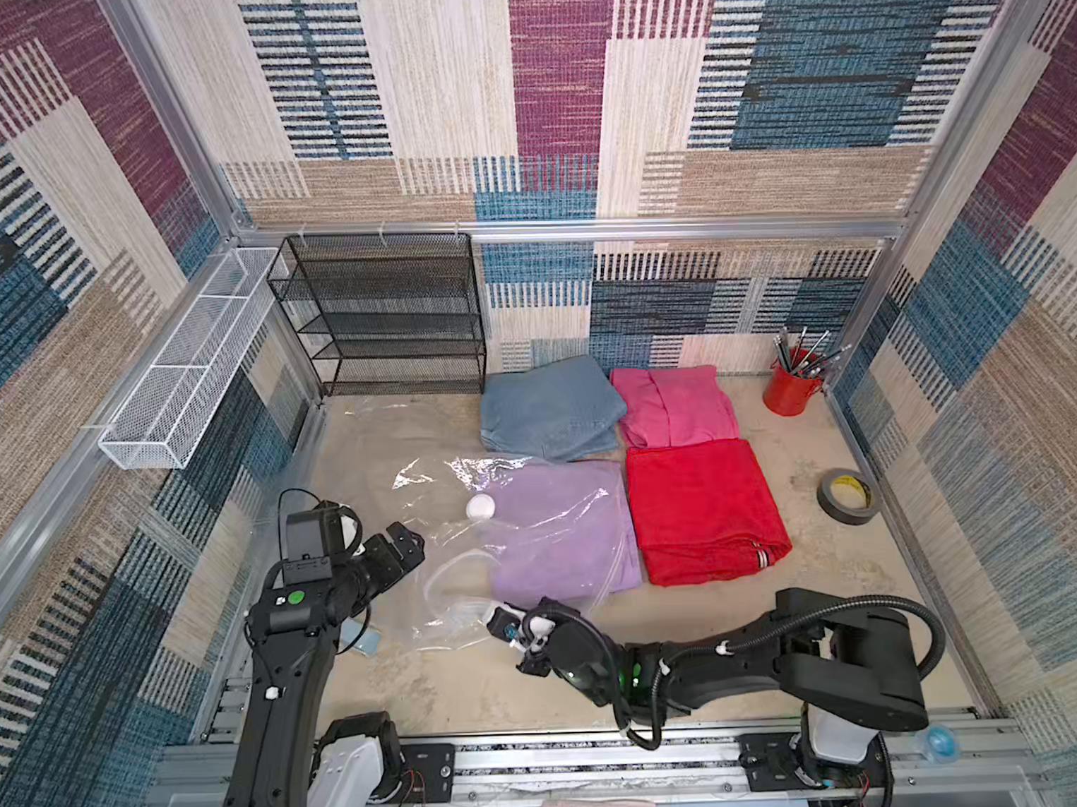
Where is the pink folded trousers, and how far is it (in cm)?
(663, 407), 109.7 cm
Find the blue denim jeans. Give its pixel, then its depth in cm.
(567, 409), 111.6 cm
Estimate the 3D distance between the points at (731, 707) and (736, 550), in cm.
24.2
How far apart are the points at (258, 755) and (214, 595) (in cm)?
56.4
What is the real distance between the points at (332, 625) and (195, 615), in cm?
46.3
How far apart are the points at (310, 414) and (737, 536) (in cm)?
96.2
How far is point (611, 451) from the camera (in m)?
1.107
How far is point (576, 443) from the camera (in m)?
1.066
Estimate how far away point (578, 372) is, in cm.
115.3
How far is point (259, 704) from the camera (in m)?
0.464
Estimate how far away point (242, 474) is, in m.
0.980
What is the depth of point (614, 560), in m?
0.858
